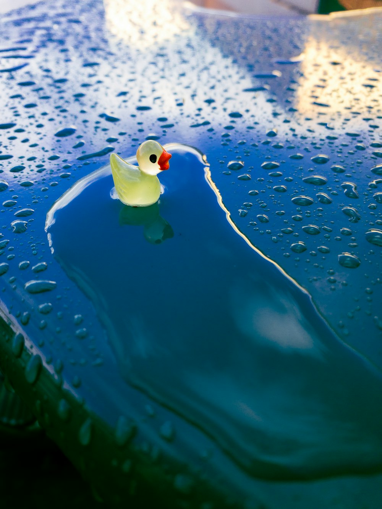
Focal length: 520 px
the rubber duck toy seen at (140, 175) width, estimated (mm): 15
